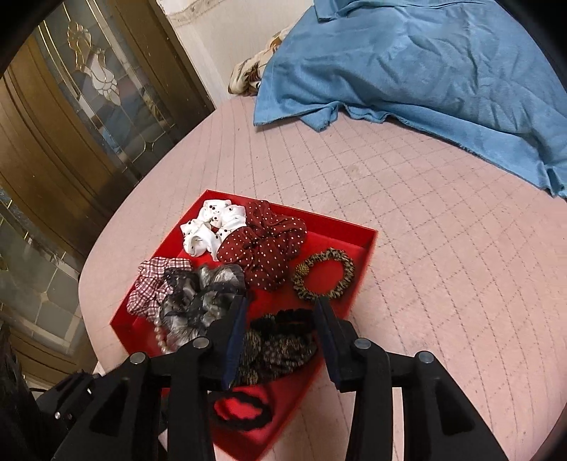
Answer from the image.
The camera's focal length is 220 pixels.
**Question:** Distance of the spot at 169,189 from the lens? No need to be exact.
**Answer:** Roughly 42cm from the viewpoint.

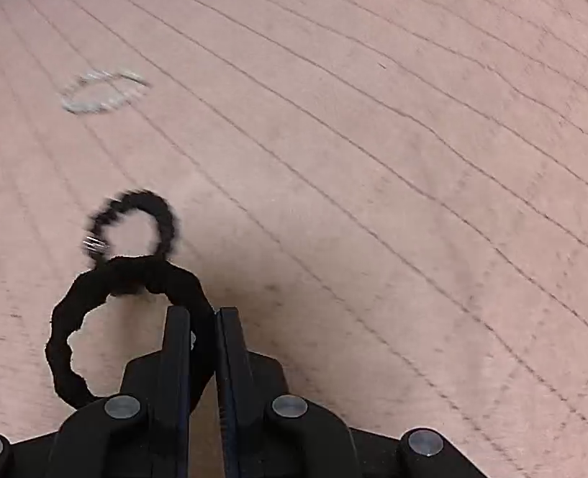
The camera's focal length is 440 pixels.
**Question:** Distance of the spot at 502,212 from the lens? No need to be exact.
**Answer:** Roughly 20cm from the viewpoint.

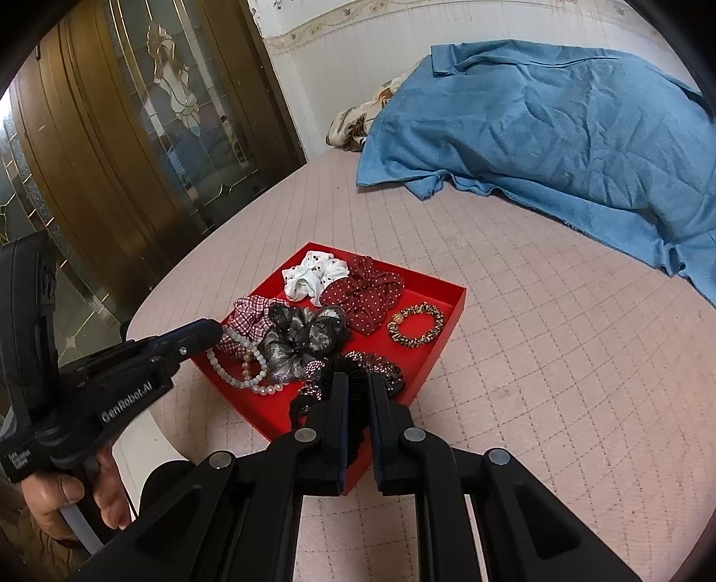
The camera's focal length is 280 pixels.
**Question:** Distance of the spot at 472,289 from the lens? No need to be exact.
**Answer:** Roughly 32cm from the viewpoint.

